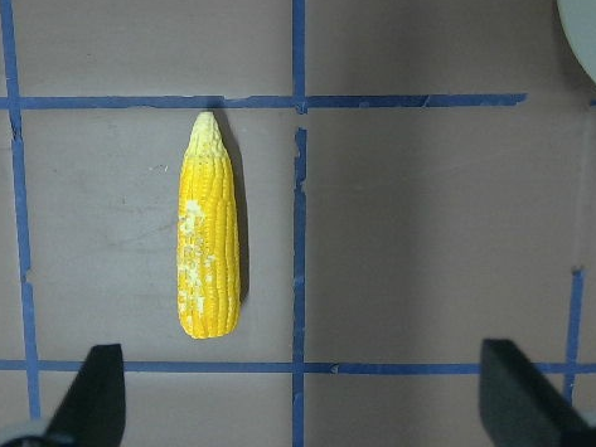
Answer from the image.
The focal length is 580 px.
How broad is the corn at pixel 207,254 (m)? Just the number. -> 0.046
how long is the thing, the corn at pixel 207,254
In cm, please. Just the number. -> 18.0
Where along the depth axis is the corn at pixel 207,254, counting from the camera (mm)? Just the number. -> 456
